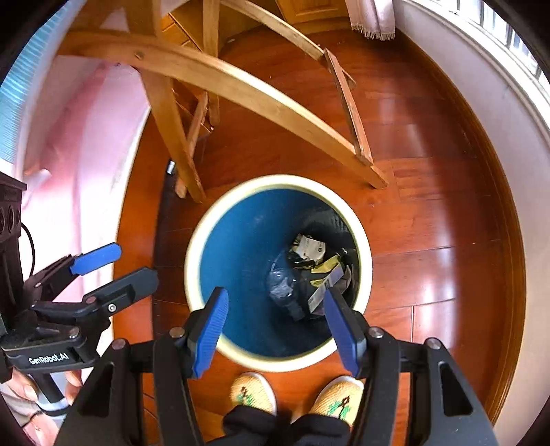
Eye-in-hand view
Q: Tell me how far into the scene the point at (441, 267) sits, measured from the camera. (in centimeters) Round it. Just the number.
A: 36
Q: From where the camera sits, does the point at (328, 388) lie nearer than the point at (295, 115)?
A: No.
Q: Is the point at (249, 405) located more distant from the camera compared to the point at (394, 389)?
A: Yes.
Q: Who's closer to the camera, the point at (203, 270) or the point at (174, 247)?
A: point at (203, 270)
Q: Can you measure the point at (328, 388) to the point at (174, 247), in centimeters? Round it. Just the number.
A: 57
Q: how far between the point at (249, 405) and the point at (295, 115)
(in centimeters) Round it. Just the number.
A: 57
Q: How far apart, point to point, are the point at (203, 270) and the point at (394, 389), in centimeters? Round it. Just the number.
A: 28
